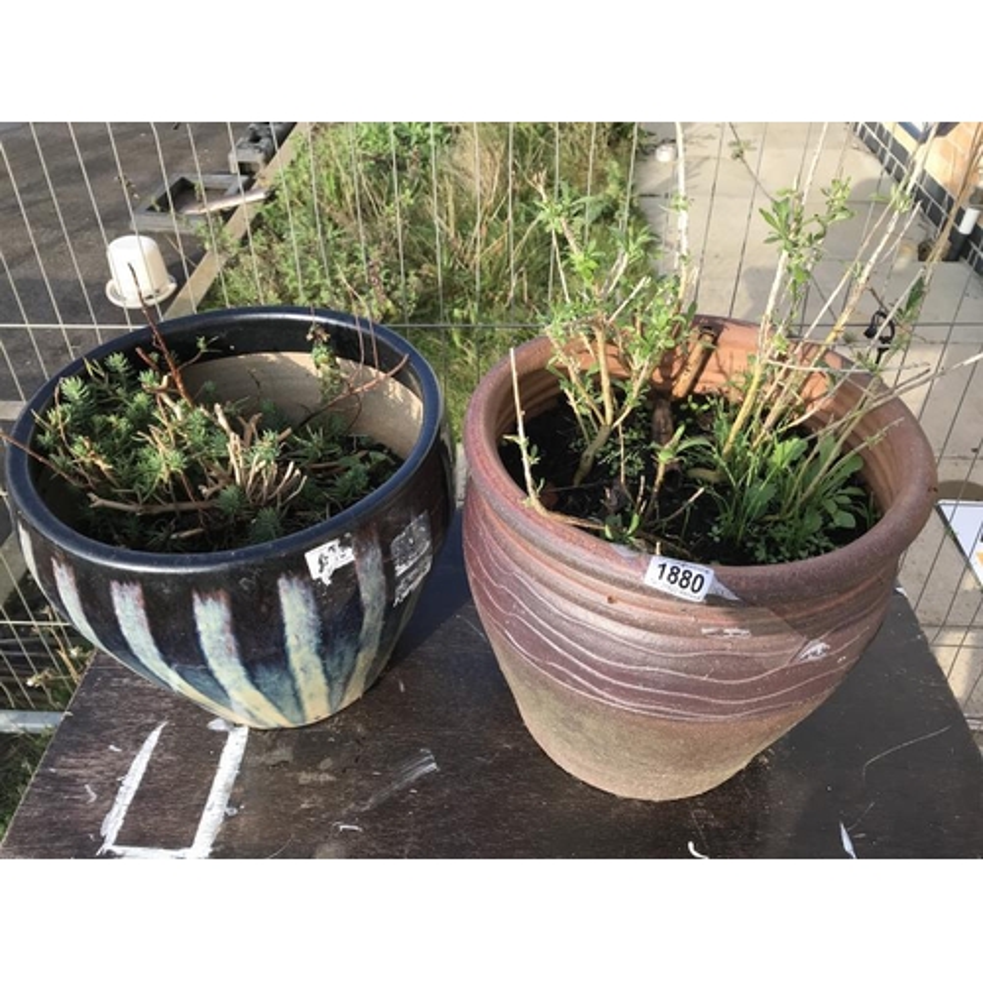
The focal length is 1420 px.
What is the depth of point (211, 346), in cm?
136.0
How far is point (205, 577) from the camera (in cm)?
110.7
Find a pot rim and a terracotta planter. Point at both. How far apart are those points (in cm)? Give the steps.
Pot rim: at (732, 577), depth ~ 103.7 cm
Terracotta planter: at (657, 645), depth ~ 107.9 cm
Offset across the image ~ 7.4 cm
Depth offset = 107.9 - 103.7 = 4.2 cm
Straight-line distance = sqrt(offset across the image**2 + depth offset**2) = sqrt(7.4**2 + 4.2**2) = 8.5 cm
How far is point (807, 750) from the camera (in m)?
1.348
